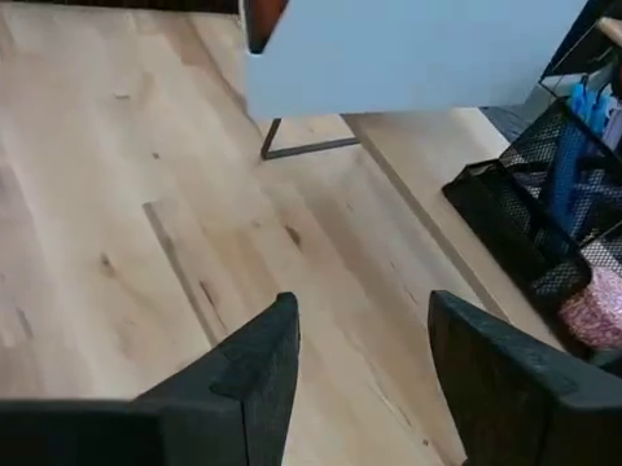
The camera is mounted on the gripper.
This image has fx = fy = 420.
the spot at <487, 140> camera depth ... 453 mm
the spot at <471, 325> depth value ... 81 mm
the spot at <279, 154> depth from viewpoint ... 535 mm
distance camera to the spot at <582, 232> ... 330 mm
Euclidean distance the spot at <376, 410> to the spot at <279, 154> ... 321 mm
